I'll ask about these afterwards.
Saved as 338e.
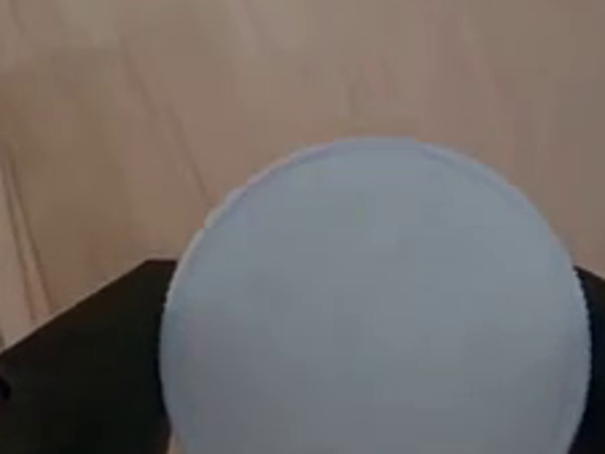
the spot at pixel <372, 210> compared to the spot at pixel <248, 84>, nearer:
spot at pixel <372, 210>
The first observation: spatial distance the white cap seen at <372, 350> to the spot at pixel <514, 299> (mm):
15
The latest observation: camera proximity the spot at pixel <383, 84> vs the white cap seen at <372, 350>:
white cap seen at <372, 350>
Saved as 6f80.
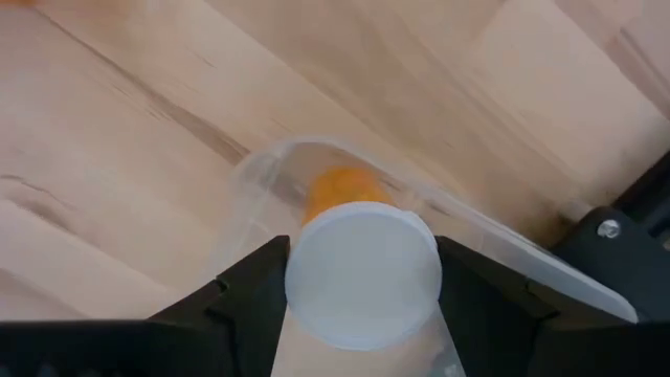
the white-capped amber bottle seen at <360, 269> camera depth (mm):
90
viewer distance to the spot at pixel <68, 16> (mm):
147
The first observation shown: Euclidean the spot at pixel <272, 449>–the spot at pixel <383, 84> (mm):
82
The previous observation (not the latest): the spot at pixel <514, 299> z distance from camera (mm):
88
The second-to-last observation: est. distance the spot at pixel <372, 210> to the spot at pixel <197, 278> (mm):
19
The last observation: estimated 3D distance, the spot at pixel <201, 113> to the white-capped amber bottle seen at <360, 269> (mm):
116
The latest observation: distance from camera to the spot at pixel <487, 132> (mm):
166
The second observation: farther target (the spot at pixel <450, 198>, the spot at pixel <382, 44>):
spot at pixel <450, 198>
